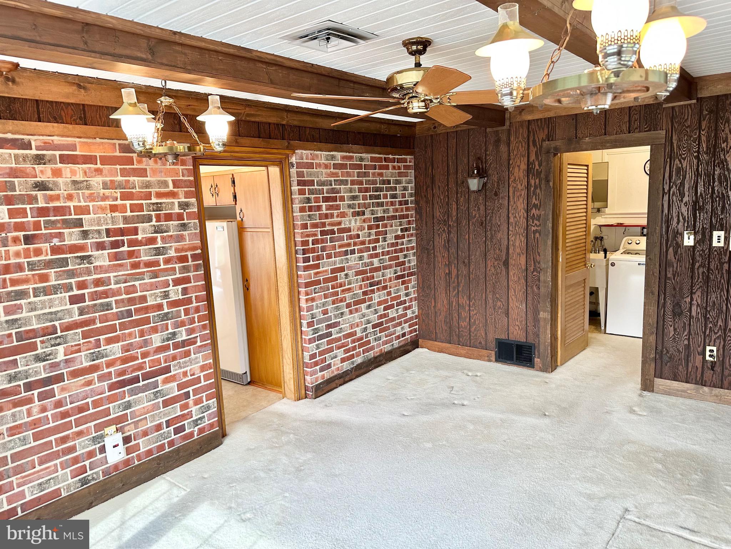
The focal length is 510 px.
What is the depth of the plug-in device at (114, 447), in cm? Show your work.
Edges: (110, 426), (116, 461)
True span ≈ 21.7 cm
Span in pixels = √((116 − 110)² + (461 − 426)²) = 36 px
Depth = focal length × true span / span in pixels = 510 × 21.7 / 36 = 307.4 cm
